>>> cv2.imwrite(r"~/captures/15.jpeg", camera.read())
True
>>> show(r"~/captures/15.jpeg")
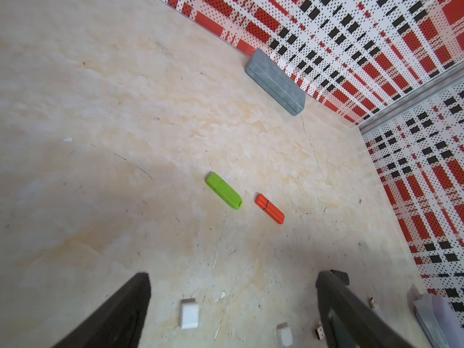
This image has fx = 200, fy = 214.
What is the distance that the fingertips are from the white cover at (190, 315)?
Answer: 13.1 cm
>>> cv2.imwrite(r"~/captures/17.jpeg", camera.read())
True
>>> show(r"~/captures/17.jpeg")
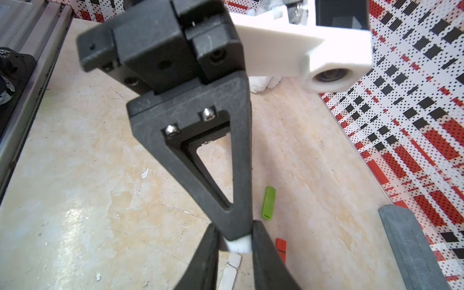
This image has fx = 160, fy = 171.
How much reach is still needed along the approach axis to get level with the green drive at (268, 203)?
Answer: 16.0 cm
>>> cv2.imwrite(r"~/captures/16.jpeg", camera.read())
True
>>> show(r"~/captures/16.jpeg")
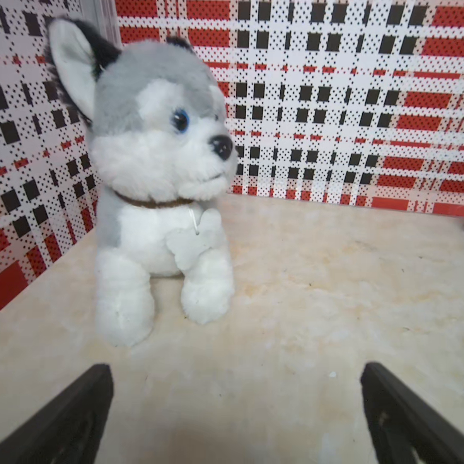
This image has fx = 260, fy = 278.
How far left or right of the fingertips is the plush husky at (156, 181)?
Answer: 5.5 cm left
